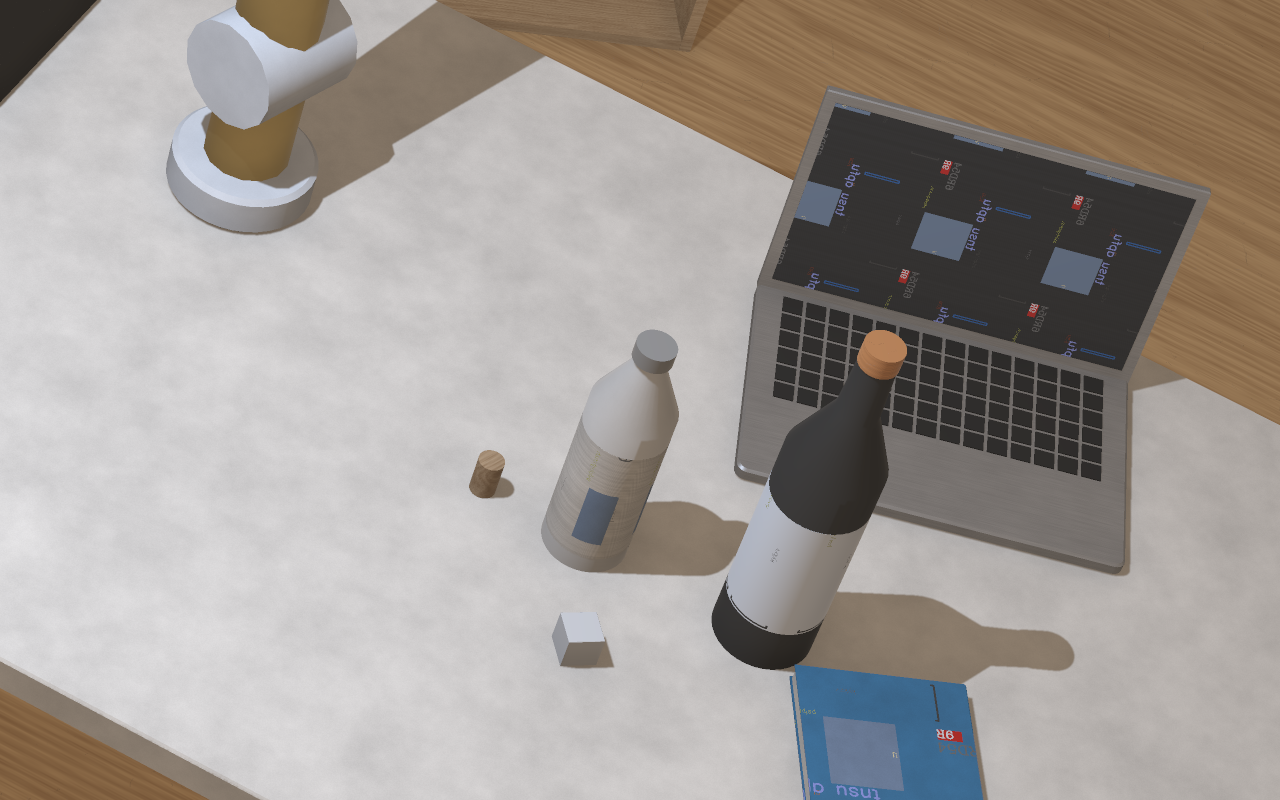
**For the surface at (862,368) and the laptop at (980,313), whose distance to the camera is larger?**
The laptop at (980,313)

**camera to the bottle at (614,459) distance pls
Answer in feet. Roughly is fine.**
Around 9 feet

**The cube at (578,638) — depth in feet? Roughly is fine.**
Around 9 feet

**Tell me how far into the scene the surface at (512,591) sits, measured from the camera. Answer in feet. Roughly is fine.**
Around 9 feet

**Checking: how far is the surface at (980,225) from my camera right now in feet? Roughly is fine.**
Around 10 feet

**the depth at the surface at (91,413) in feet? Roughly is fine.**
Around 9 feet

